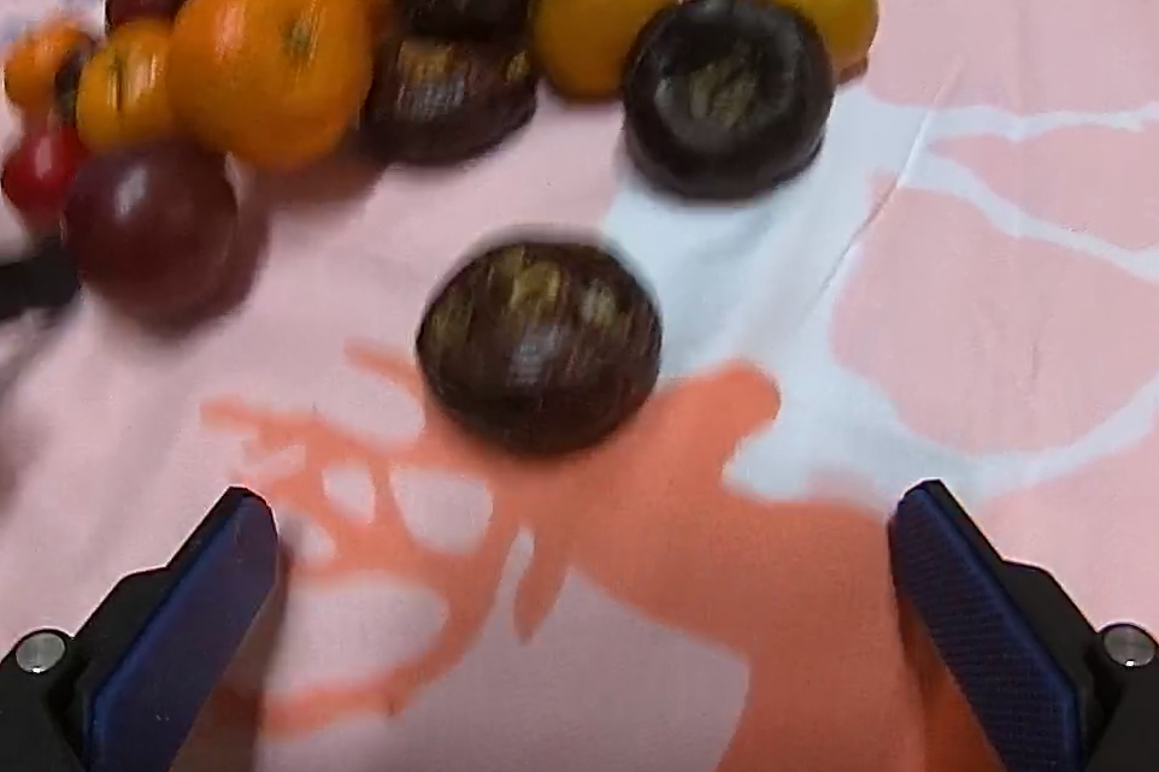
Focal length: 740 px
Input: Pushing the dark brown wrinkled fruit at <541, 334> over toward the dark wrinkled passion fruit at <729, 78>: right or left, camera view? Answer in JSON.
Output: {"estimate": "right"}
Input: If a tool must reach the dark brown wrinkled fruit at <541, 334> from the side facing the red cherry tomato at <40, 170>, is that right or left, from the camera's view? Answer in JSON.
Output: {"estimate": "left"}
Input: If the red cherry tomato at <40, 170> is towed to the right on screen, is it being pulled toward the dark wrinkled passion fruit at <729, 78>? Answer in JSON.
Output: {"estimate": "yes"}
